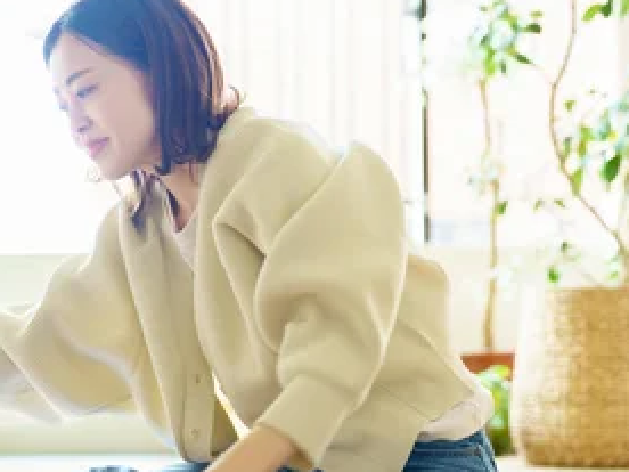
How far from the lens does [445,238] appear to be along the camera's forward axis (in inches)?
189

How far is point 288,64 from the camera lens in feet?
15.6

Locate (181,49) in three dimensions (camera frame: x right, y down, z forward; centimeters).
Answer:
(-15, -21, 169)

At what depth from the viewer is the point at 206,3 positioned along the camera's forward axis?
4.72 meters

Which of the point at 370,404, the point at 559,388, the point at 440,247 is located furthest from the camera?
the point at 440,247

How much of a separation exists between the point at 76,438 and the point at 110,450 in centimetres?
11

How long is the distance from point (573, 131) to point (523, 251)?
394 mm

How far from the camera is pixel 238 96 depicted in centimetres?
181

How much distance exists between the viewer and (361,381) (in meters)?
1.43

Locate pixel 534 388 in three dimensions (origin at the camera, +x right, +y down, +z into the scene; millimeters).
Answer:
(564, 393, 3956)

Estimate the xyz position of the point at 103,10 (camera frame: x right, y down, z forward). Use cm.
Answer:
(-23, -25, 168)

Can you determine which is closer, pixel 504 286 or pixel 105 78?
pixel 105 78

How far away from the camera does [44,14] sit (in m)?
4.80

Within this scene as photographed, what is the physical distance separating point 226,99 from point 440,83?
297 cm

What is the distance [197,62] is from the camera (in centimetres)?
170

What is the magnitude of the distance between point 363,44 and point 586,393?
57.0 inches

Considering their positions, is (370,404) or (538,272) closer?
(370,404)

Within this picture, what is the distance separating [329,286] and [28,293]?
3128 millimetres

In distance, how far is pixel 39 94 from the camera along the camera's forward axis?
187 inches

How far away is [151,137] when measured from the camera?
5.55 feet

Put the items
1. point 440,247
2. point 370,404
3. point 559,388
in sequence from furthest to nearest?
point 440,247
point 559,388
point 370,404

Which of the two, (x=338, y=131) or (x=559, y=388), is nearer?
(x=559, y=388)

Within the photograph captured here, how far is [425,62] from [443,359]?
118 inches
